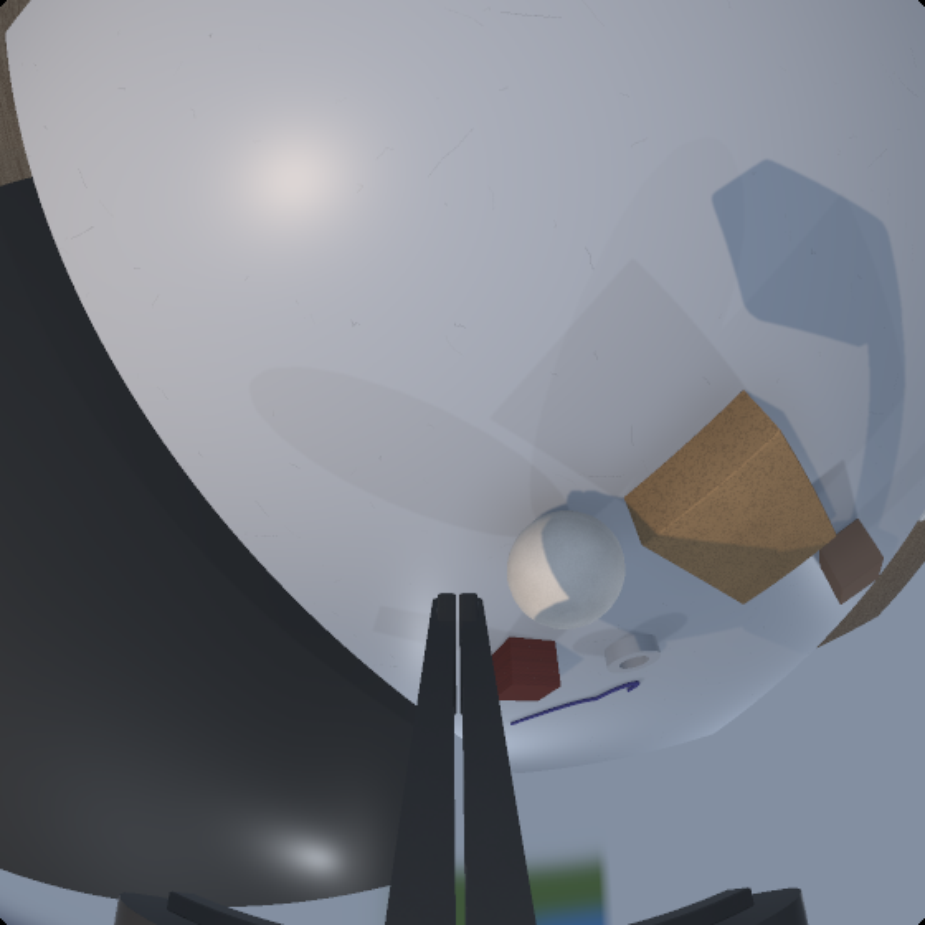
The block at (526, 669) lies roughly 24 cm from the fingertips.
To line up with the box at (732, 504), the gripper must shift right.
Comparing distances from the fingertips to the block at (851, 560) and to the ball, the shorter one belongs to the ball.
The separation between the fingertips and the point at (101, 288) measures 23 cm.
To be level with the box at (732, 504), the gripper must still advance 5 cm.
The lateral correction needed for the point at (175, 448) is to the left.
